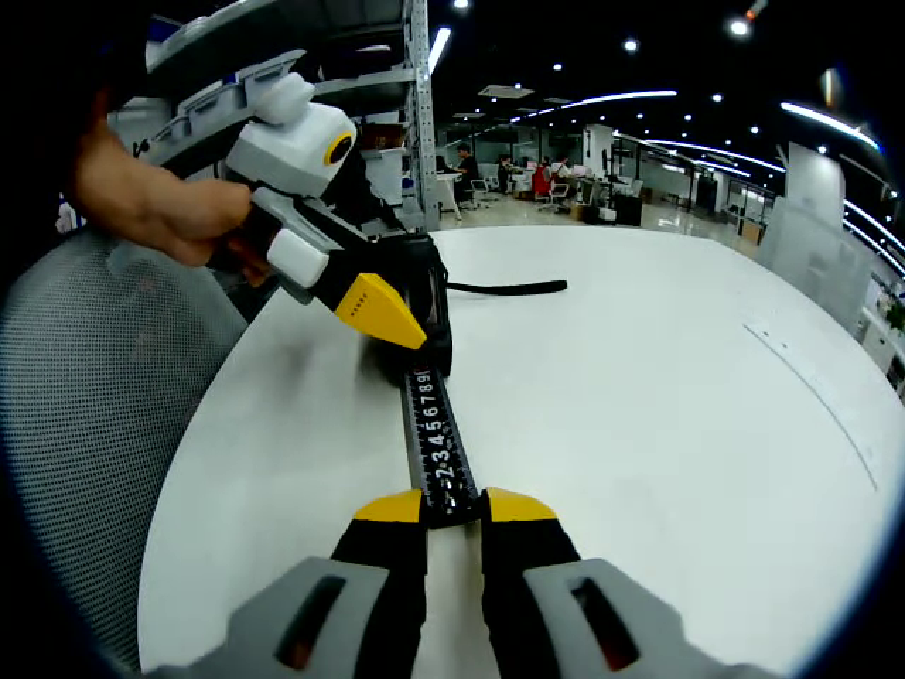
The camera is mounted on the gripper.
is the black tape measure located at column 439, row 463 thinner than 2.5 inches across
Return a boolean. true
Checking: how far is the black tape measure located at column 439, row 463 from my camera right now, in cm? That's 13.0 centimetres.
